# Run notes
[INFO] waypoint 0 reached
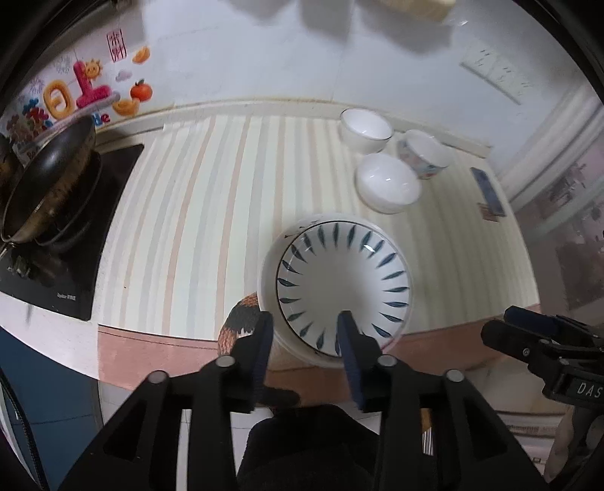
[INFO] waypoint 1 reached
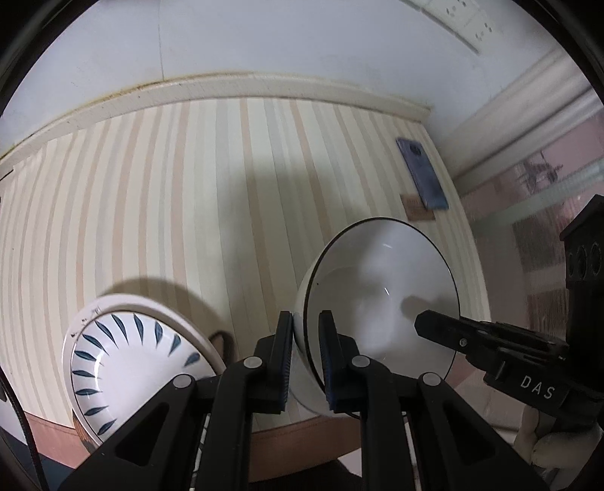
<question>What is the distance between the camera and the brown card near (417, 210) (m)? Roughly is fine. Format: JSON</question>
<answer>{"value_m": 0.35}</answer>
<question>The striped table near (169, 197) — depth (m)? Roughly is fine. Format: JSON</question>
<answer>{"value_m": 0.24}</answer>
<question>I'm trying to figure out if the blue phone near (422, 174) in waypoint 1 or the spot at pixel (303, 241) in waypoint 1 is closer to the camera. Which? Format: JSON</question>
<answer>{"value": "spot at pixel (303, 241) in waypoint 1"}</answer>
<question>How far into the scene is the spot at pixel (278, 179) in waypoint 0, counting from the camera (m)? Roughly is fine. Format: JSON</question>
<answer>{"value_m": 0.39}</answer>
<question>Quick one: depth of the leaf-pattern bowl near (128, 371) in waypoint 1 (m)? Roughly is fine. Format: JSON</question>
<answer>{"value_m": 0.17}</answer>
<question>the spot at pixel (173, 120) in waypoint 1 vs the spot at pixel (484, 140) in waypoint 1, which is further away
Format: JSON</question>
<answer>{"value": "spot at pixel (484, 140) in waypoint 1"}</answer>
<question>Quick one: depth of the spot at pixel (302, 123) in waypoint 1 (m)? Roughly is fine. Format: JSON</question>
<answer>{"value_m": 0.33}</answer>
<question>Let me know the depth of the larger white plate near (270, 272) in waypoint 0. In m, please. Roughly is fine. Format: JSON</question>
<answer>{"value_m": 0.27}</answer>
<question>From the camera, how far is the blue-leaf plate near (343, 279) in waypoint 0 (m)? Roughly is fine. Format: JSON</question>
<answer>{"value_m": 0.31}</answer>
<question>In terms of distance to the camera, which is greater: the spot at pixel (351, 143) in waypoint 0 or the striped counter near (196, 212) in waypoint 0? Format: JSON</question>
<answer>{"value": "spot at pixel (351, 143) in waypoint 0"}</answer>
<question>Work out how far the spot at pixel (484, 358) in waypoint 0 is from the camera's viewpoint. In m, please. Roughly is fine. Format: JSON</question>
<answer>{"value_m": 0.30}</answer>
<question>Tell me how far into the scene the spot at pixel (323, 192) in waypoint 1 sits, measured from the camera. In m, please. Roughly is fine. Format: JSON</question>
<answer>{"value_m": 0.30}</answer>
